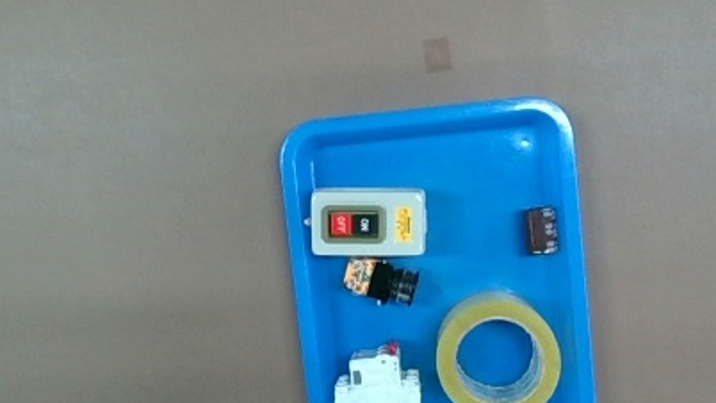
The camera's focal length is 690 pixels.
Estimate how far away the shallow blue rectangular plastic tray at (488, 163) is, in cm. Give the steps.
Real size ≈ 26.5 cm
Opposite edges: (296, 302), (584, 273)
Size in pixels = √((584 − 296)² + (302 − 273)²) = 289 px
Distance from the camera = focal length × real size ÷ size in pixels = 690 × 26.5 ÷ 289 = 63.3 cm
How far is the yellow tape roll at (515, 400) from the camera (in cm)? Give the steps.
Real size ≈ 10.9 cm
Opposite edges: (437, 356), (560, 356)
Size in pixels = 560 − 437 = 123 px
Distance from the camera = focal length × real size ÷ size in pixels = 690 × 10.9 ÷ 123 = 61.1 cm
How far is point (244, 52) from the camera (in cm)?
63.9
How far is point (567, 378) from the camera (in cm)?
65.7
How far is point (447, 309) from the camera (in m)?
0.661
